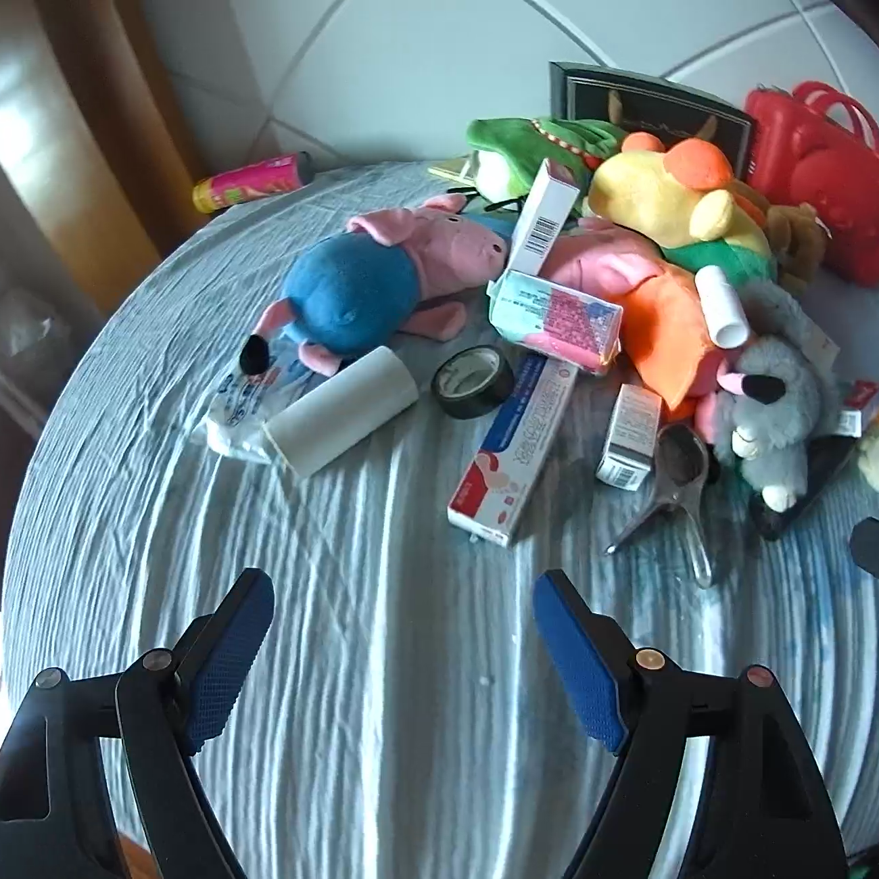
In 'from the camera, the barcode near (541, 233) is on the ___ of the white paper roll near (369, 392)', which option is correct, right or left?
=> Right
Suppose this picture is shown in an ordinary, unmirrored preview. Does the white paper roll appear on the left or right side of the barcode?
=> Left
